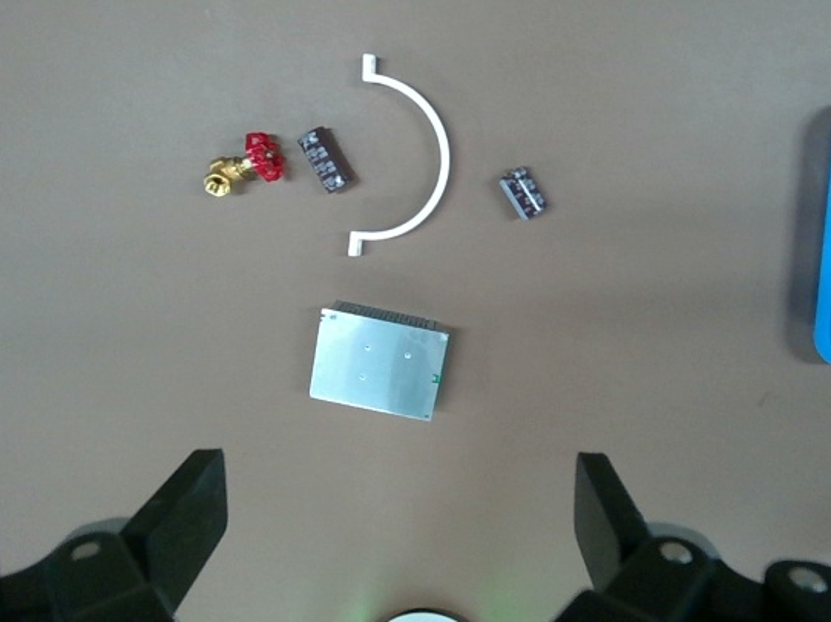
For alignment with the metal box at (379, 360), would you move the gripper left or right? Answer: Left!
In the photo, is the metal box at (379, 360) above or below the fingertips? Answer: The metal box at (379, 360) appears above the fingertips in the photo.
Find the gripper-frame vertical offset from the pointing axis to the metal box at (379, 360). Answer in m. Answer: Shift 0.079 m down.
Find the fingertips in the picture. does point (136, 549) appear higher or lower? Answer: In the picture, point (136, 549) appears lower than the fingertips.
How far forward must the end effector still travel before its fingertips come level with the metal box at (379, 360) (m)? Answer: I'd say 0.438 m.
